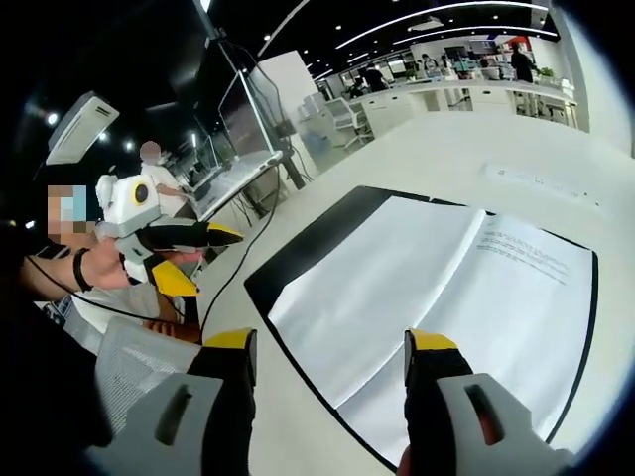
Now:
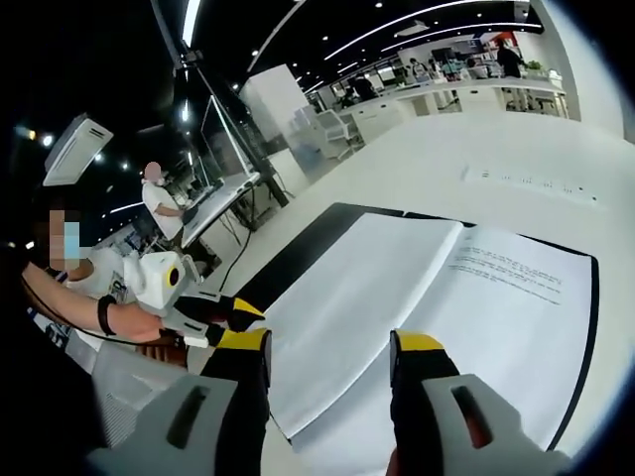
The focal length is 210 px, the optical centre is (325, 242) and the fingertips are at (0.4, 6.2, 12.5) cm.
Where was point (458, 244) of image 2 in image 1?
[483, 229]
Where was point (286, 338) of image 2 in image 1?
[314, 316]
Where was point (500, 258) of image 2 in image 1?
[519, 242]
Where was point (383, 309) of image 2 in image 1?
[414, 286]
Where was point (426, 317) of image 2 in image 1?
[455, 293]
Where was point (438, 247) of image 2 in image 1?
[464, 232]
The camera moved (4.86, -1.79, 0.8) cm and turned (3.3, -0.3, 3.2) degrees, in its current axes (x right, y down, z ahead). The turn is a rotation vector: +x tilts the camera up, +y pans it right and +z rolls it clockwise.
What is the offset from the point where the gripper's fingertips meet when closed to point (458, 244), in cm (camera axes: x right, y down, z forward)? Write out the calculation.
Match in image 1: (483, 229)
Lens distortion: too large to triangulate
Estimated depth ~ 20.1 cm
Right of the camera ~ 15.0 cm
Down from the camera ~ 0.2 cm
Offset = (right, down, depth) - fingertips = (15.0, 0.2, 20.1) - (0.4, 6.2, 12.5) = (14.6, -6.0, 7.6) cm
If I closed now, would that point be between the fingertips? no
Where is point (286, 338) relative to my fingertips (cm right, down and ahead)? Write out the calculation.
Match in image 1: (314, 316)
Lens distortion: too large to triangulate
Estimated depth ~ 22.7 cm
Right of the camera ~ -4.6 cm
Down from the camera ~ 11.4 cm
Offset = (right, down, depth) - fingertips = (-4.6, 11.4, 22.7) - (0.4, 6.2, 12.5) = (-5.0, 5.2, 10.2) cm
If I closed now, would that point be between the fingertips? no
